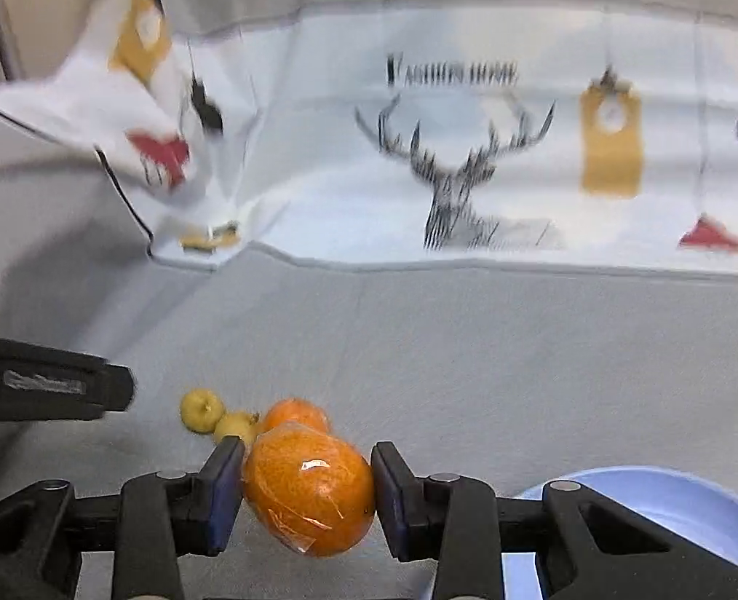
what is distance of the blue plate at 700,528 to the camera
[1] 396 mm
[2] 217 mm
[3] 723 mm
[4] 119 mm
2
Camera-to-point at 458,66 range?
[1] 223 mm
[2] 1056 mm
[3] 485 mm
3
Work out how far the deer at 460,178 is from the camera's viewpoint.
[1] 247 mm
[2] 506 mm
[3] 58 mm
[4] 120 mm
2
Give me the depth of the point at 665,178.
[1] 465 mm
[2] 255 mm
1
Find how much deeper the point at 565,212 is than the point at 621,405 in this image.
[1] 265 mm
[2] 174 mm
2
